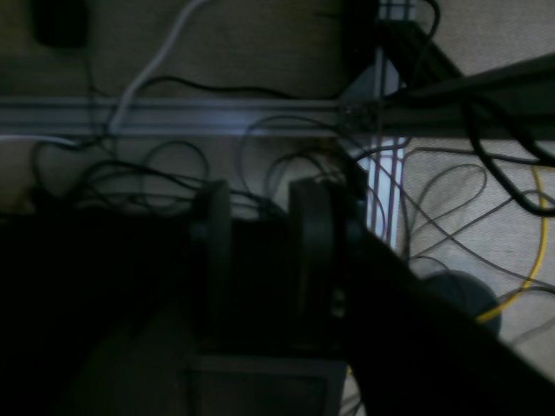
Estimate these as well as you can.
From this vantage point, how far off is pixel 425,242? 798 mm.
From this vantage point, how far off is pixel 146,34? 637 mm.
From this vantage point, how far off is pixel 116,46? 638 mm.
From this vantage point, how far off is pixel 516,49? 736 mm.
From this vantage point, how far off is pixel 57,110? 618 mm.
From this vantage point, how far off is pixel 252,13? 642 mm.
